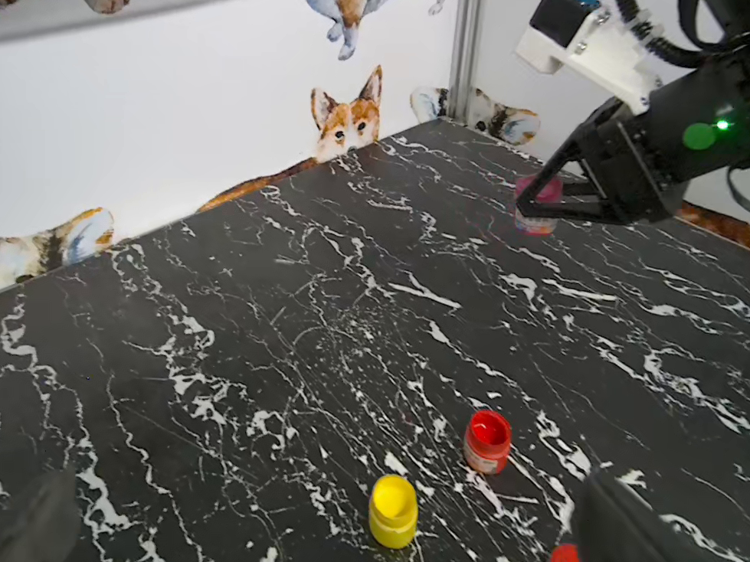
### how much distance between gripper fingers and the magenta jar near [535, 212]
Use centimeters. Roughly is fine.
32

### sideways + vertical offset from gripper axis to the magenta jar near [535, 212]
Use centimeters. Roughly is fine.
15 right / 8 down

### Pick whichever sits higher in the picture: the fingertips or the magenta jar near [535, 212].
the magenta jar near [535, 212]

